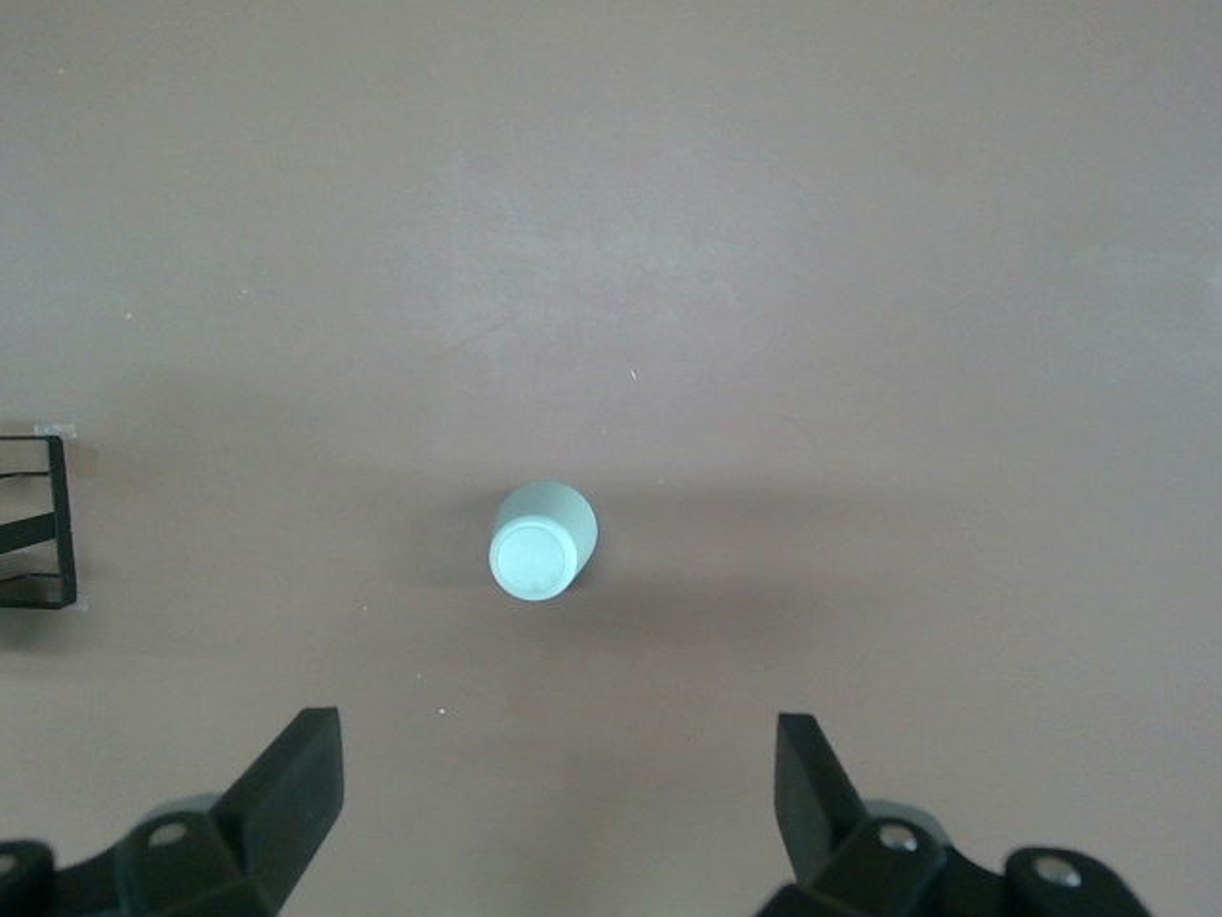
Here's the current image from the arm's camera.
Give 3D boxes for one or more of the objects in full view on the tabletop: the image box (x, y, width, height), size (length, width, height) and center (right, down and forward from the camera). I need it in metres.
light blue cup: [489, 481, 109, 121]; [0.065, 0.064, 0.085]; [-0.043, 0.053, 0.511] m

